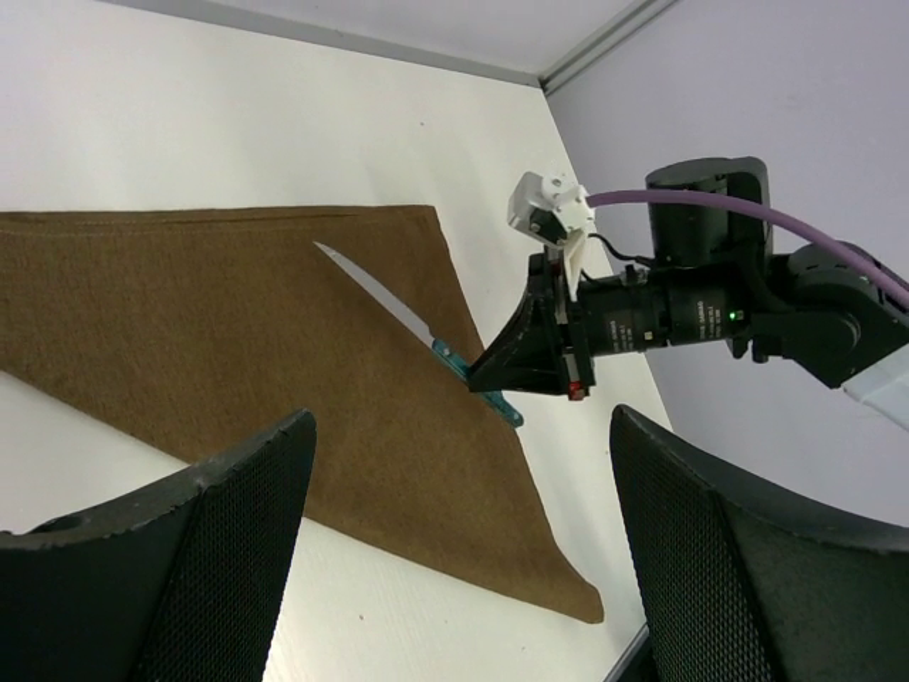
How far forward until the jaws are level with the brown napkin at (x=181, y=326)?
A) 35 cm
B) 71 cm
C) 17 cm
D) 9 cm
C
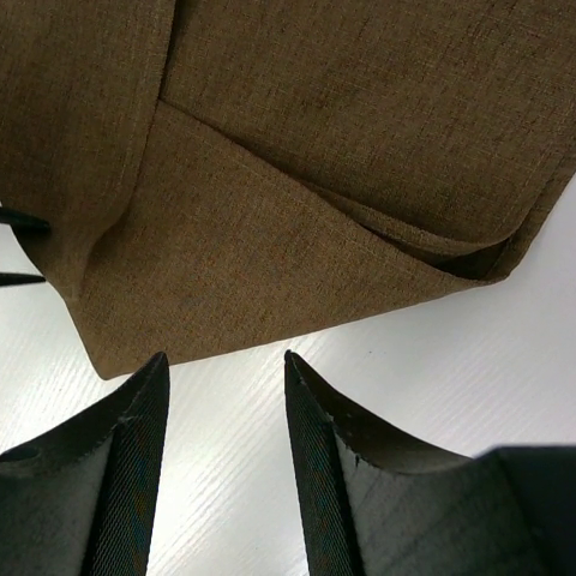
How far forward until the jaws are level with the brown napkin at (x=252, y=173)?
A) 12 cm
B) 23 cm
A
